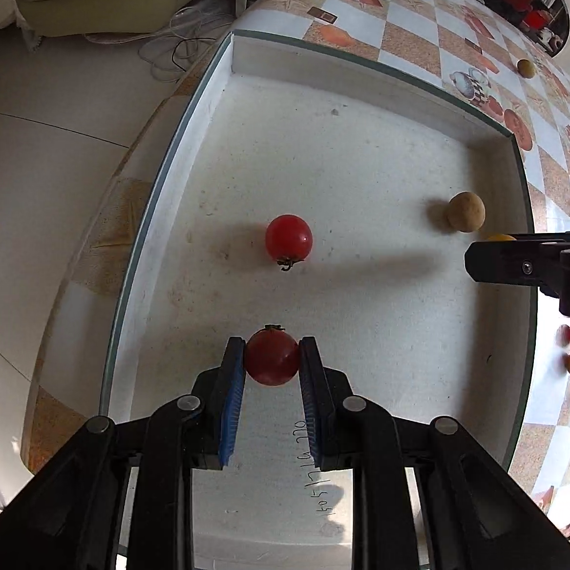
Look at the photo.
Taking the tan round fruit at 465,211 as reference, the red cherry tomato at 271,358 appears on the left side in the photo.
Vertical direction in the photo, the red cherry tomato at 271,358 to the tan round fruit at 465,211: up.
